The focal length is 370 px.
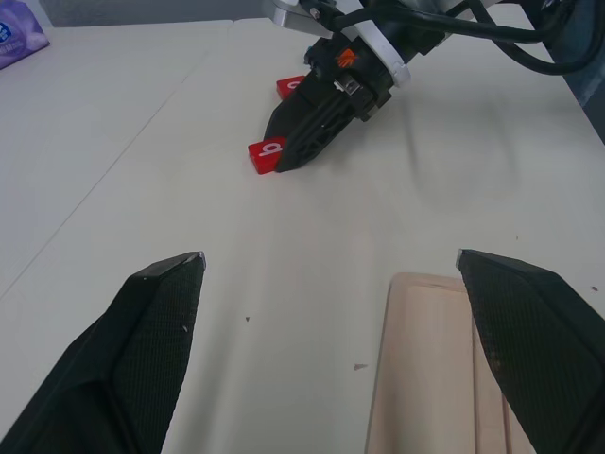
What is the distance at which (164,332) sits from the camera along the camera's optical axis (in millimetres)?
74

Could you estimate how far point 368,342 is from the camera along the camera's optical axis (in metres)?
0.193

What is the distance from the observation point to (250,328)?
0.678 ft

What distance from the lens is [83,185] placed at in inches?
12.50

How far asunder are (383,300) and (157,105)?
0.335m

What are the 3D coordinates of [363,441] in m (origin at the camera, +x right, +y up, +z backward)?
(0.026, -0.092, -0.160)

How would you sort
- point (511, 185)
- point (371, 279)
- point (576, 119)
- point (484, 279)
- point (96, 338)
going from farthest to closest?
point (576, 119) → point (511, 185) → point (371, 279) → point (484, 279) → point (96, 338)

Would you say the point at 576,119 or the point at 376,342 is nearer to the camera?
the point at 376,342

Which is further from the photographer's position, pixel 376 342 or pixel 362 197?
pixel 362 197

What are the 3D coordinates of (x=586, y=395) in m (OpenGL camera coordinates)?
(0.046, -0.027, -0.059)

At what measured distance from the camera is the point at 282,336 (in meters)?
0.201

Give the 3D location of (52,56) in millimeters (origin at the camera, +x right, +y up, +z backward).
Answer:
(-384, 265, -563)

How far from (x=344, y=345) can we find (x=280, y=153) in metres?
0.155

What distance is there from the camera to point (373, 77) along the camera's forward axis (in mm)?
243

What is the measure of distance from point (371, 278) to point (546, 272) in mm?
147

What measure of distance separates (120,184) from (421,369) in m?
0.271

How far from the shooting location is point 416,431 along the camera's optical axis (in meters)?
0.157

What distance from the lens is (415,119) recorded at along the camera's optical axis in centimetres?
33.0

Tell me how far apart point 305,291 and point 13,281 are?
0.203m

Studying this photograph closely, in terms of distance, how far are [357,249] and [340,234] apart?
0.056ft

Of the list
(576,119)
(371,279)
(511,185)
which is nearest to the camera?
(371,279)

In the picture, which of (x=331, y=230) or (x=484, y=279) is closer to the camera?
(x=484, y=279)

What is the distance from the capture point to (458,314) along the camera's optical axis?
0.640 feet
